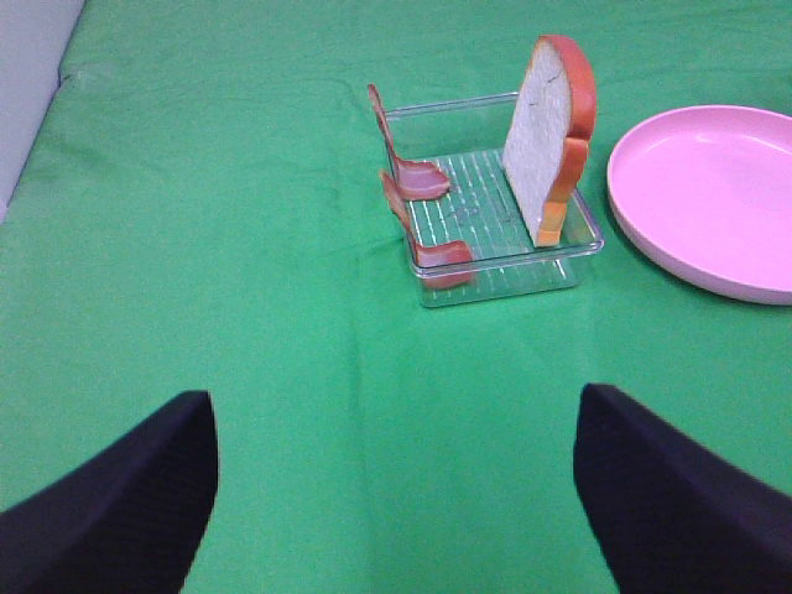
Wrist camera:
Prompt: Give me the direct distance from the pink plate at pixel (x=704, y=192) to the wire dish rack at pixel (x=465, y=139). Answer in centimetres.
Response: Roughly 20.4 cm in a straight line.

